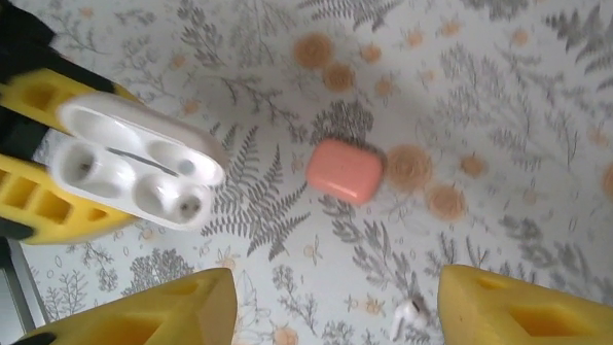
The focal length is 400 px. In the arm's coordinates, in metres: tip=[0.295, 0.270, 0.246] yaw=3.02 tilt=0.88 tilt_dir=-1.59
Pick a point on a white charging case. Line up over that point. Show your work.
White charging case: pixel (134, 160)
Where the gripper would land: (372, 307)
Error right in the picture ≈ -0.079 m
Error up in the picture ≈ 0.047 m
Picture right, in the arm's axes = (cos(yaw), sin(yaw)) = (cos(3.02), sin(3.02)) = (-0.993, 0.121)
Picture up, in the arm's axes = (-sin(yaw), cos(yaw)) = (-0.121, -0.993)
Move = error right * picture right + error up * picture up = -0.079 * (-0.993, 0.121) + 0.047 * (-0.121, -0.993) = (0.073, -0.056) m
Target = tip + move = (0.295, 0.270) + (0.073, -0.056) = (0.368, 0.214) m
Length of the move = sqrt(0.073^2 + (-0.056)^2) = 0.092 m
Lined up before moving (within 0.02 m)? 0.092 >= 0.02, so no
